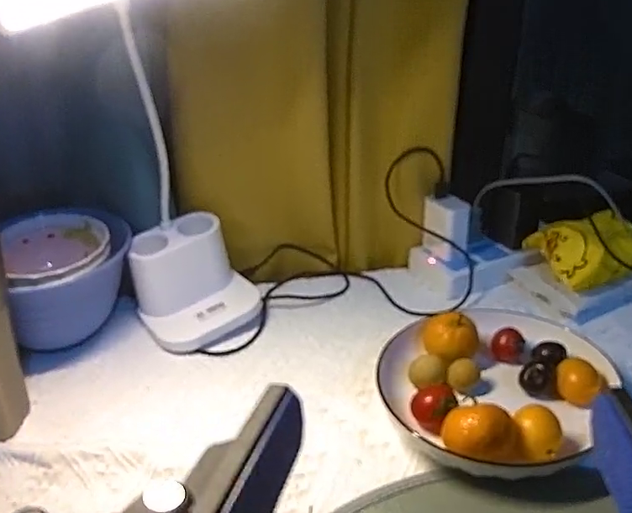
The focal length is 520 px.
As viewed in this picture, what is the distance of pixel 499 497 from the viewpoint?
0.879 ft

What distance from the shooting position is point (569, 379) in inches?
12.56

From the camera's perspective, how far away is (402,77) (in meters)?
0.431

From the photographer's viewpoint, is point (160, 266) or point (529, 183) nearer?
point (160, 266)

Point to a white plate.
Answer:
(577, 350)

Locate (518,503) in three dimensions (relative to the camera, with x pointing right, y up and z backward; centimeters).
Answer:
(11.3, -14.7, -26.2)

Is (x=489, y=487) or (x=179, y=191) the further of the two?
(x=179, y=191)

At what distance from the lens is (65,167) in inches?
18.13

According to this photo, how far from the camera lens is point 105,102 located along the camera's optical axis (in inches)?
15.70

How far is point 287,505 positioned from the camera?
278 millimetres

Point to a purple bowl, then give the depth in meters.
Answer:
[60, 294], 0.357 meters

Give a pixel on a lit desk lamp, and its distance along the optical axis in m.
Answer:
(195, 302), 0.449 m

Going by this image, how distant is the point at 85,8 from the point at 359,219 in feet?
1.083

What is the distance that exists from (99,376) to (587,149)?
0.682 m

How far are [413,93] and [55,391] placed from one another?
39.1cm

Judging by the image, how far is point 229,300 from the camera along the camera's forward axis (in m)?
0.450

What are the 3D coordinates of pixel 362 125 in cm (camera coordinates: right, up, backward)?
(4.0, 11.9, -45.8)

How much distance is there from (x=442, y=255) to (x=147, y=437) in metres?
0.323

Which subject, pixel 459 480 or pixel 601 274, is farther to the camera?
pixel 601 274

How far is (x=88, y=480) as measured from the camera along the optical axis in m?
0.287
